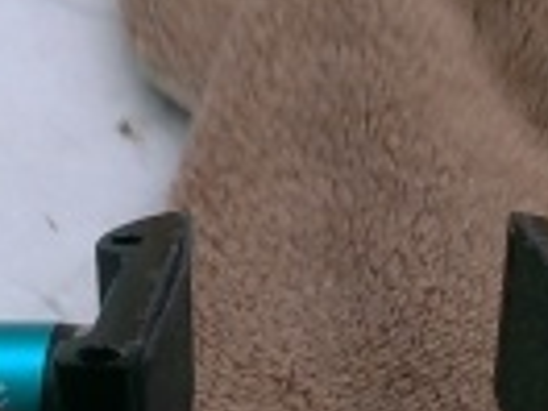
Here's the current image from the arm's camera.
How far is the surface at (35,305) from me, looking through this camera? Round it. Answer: About 17 centimeters
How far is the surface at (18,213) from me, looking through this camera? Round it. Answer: About 18 centimeters
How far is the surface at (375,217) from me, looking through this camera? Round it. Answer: About 16 centimeters
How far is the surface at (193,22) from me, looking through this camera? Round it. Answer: About 19 centimeters
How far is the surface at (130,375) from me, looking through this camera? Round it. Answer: About 7 centimeters
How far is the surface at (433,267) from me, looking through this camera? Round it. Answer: About 16 centimeters
